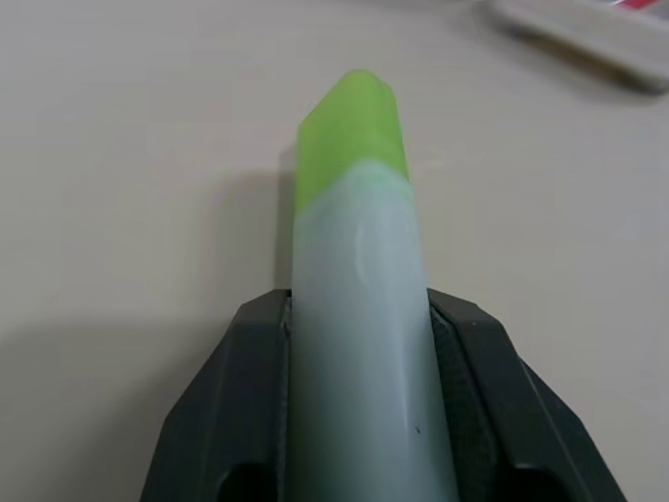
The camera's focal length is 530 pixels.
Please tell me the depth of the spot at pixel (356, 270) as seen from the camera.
Its depth is about 85 mm.
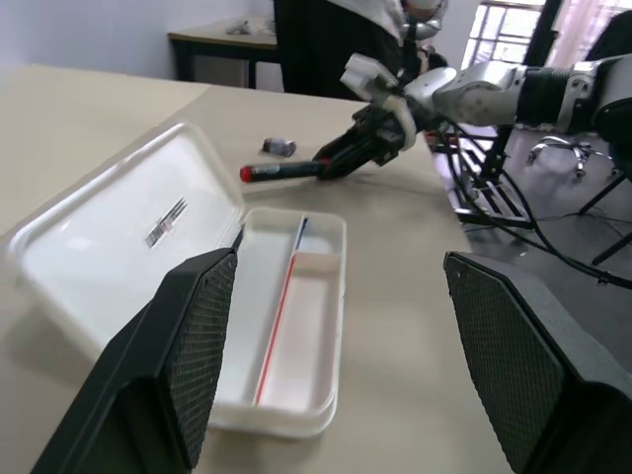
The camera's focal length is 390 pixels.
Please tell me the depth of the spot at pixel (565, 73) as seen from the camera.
Its depth is about 366 mm.
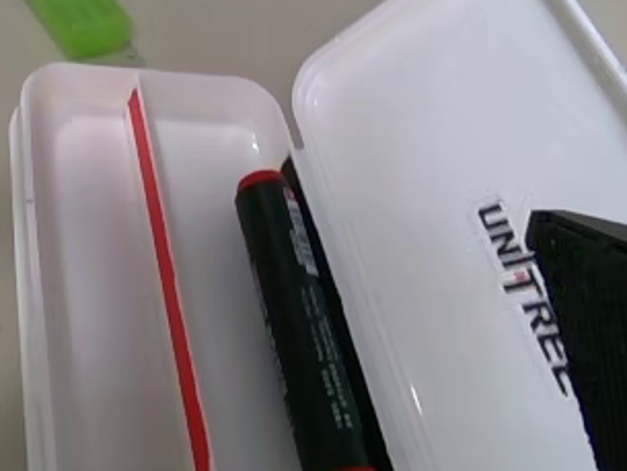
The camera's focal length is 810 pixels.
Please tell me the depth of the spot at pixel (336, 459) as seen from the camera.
Its depth is about 217 mm.
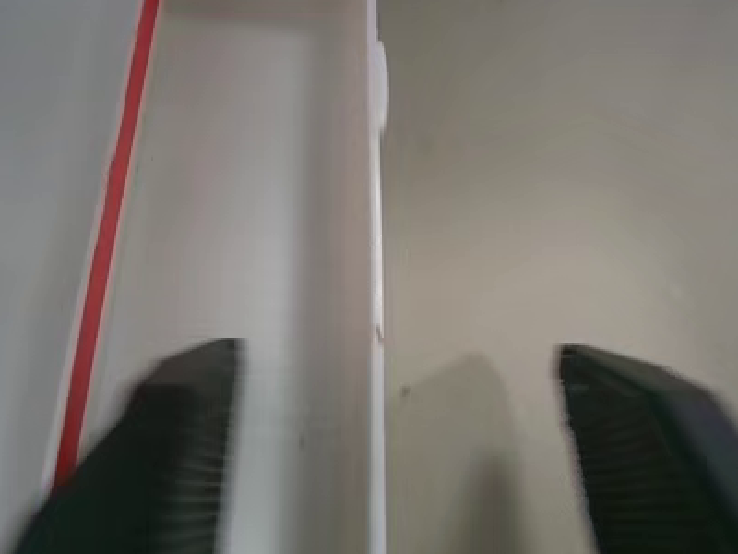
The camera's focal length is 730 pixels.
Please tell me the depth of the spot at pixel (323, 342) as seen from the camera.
Its depth is about 115 mm.
